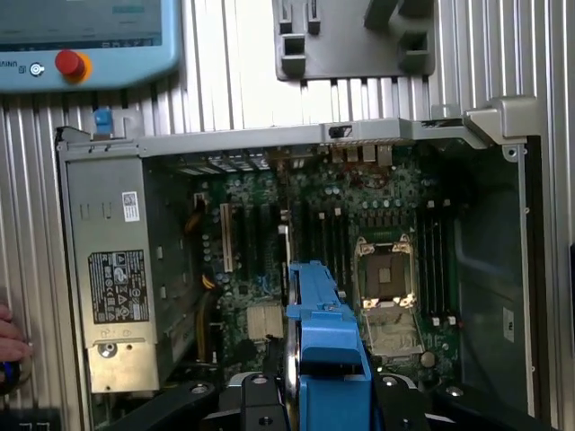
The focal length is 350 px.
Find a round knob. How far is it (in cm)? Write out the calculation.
Position in the image: (70, 65)
Edge pixels: (61, 73), (78, 56)
Size in pixels = √((78 - 61)² + (73 - 56)²) = 24 px
Actual size ≈ 2.8 cm
Distance from the camera = focal length × actual size / size in pixels = 350 × 2.8 / 24 = 40.8 cm
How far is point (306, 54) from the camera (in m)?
0.457
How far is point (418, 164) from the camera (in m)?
0.448
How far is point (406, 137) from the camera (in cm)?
30.6
